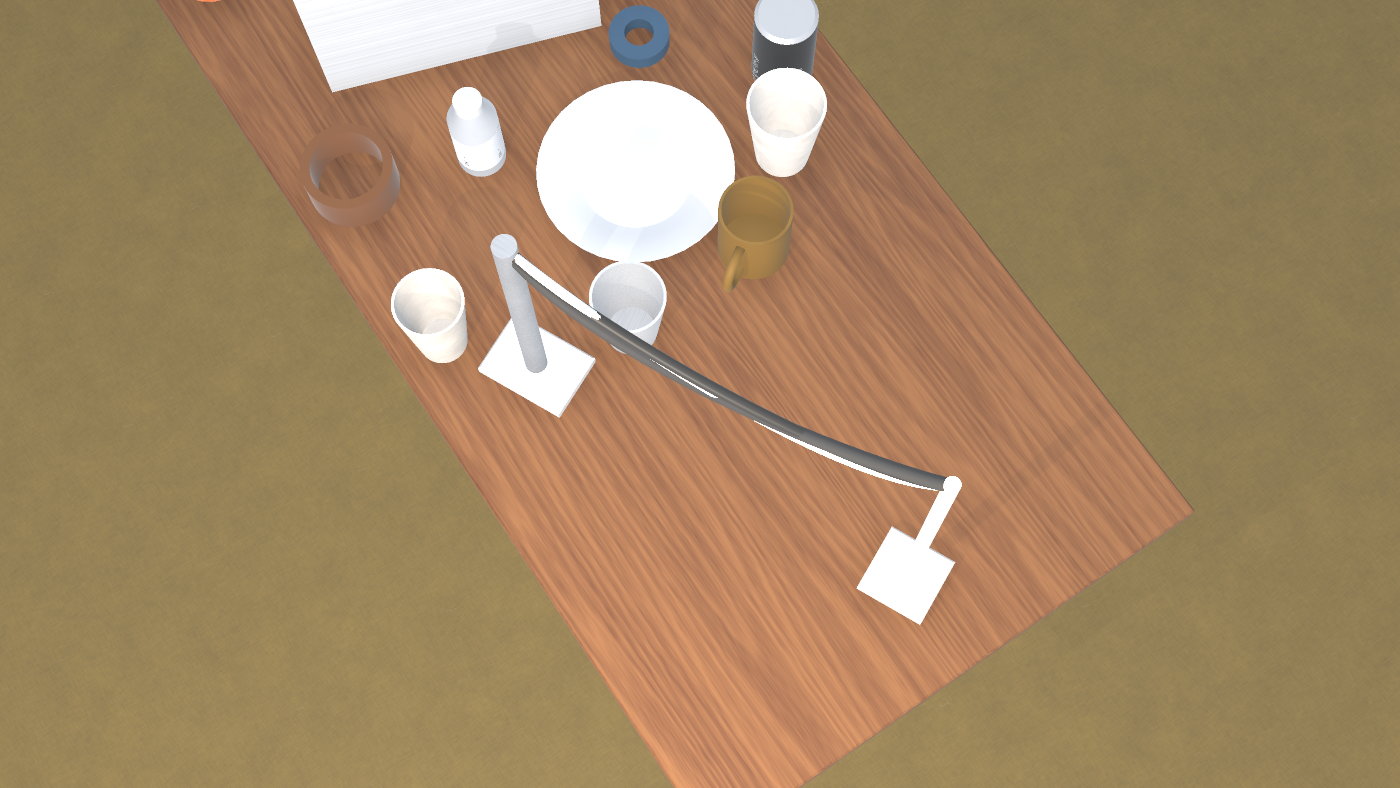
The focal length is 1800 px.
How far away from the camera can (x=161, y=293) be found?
2.820m

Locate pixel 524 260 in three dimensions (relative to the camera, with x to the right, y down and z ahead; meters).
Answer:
(-0.151, -0.115, 1.547)

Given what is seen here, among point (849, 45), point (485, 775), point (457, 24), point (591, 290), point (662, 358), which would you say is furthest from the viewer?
point (849, 45)

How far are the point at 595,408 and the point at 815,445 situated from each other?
14.45 inches

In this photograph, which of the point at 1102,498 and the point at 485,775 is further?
the point at 485,775

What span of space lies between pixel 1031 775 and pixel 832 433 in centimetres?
98.2

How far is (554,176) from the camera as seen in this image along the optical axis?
1.898 metres

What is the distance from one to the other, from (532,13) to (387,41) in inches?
6.10

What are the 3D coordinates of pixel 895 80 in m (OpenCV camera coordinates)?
(0.318, -0.510, 2.929)

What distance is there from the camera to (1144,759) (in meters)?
2.599

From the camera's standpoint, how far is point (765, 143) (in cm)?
182.6

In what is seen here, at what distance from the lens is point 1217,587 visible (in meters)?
2.675

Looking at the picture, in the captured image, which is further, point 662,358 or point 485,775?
point 485,775

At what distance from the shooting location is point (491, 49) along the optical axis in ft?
6.397

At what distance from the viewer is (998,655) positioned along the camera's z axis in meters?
2.645

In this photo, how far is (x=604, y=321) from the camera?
1.569m

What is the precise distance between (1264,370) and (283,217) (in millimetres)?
1552

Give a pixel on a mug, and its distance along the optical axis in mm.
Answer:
(753,221), 1892 mm
